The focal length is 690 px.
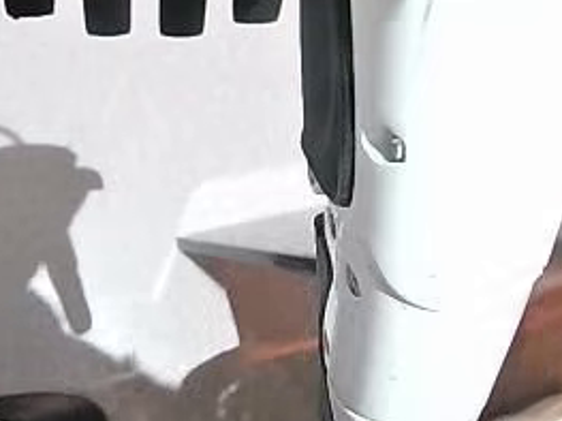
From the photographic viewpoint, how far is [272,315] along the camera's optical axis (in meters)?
0.62

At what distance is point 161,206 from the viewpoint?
0.60m

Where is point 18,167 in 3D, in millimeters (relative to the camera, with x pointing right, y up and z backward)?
(-223, 33, -566)

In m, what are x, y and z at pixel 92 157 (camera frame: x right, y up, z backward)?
(-0.164, 0.044, -0.591)

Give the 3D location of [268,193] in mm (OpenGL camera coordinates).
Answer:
(-13, 16, -642)

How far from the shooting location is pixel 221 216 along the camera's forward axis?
62.3 centimetres

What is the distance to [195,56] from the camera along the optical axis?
2.116 ft

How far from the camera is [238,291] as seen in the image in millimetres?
615

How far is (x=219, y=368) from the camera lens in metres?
0.60

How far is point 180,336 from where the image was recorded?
593 millimetres

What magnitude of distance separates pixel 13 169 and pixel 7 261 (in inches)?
3.02

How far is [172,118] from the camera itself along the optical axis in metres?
0.62

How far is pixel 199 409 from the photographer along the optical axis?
0.59 metres
